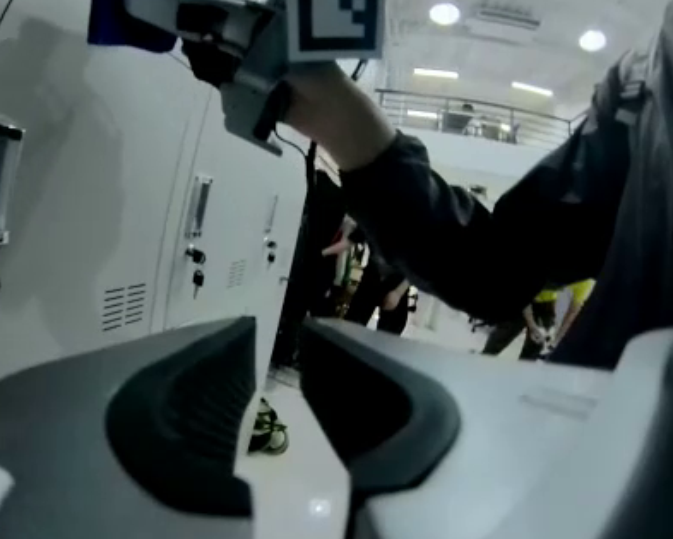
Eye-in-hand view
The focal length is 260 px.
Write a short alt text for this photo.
A gripper's view of pale metal lockers, with a person's dark-sleeved arm reaching across.

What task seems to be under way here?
Someone appears to be using hand-held gripper devices beside some lockers, but the exact task isn't clear.

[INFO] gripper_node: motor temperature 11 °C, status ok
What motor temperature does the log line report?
11 °C

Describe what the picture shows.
Two dark gripper fingers point towards a bright indoor space with pale lockers on the left, an arm in a dark sleeve holding a device with a black-and-white marker, and several people in the background below a railed balcony.

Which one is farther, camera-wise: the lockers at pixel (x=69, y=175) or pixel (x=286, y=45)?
The lockers at pixel (x=69, y=175).

